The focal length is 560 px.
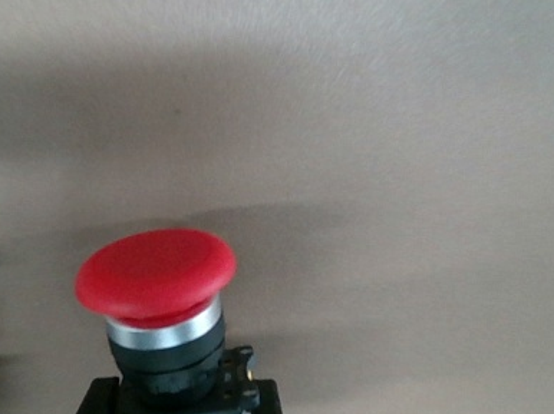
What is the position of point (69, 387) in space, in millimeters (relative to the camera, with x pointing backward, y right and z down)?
(-180, -70, 61)

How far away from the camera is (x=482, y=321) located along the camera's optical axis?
7.58 inches

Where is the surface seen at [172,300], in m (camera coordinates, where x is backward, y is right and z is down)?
(-0.127, -0.024, 0.022)

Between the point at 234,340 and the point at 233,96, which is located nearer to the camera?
the point at 233,96

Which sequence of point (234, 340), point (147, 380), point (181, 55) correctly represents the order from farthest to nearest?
point (234, 340), point (181, 55), point (147, 380)

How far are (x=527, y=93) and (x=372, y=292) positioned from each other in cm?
7.6

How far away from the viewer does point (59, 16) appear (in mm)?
148

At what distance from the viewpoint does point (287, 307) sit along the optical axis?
0.597 feet

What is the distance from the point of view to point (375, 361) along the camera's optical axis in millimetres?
192

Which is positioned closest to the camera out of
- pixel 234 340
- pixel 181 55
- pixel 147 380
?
pixel 147 380

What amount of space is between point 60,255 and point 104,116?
0.05m

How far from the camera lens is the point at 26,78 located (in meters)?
0.15

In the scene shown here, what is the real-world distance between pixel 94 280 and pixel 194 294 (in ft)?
0.08

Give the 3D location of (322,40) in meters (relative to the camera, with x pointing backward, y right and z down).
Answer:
(-0.160, 0.013, -0.047)

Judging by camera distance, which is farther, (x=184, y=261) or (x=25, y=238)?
(x=25, y=238)

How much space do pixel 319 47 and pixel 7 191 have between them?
10.1cm

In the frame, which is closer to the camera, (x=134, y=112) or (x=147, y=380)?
(x=147, y=380)

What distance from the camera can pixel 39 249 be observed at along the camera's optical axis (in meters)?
0.17

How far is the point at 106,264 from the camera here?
13.7 centimetres

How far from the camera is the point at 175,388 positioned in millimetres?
136

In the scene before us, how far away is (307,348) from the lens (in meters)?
0.19

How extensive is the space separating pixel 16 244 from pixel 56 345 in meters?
0.04

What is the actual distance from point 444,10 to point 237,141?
6.9cm
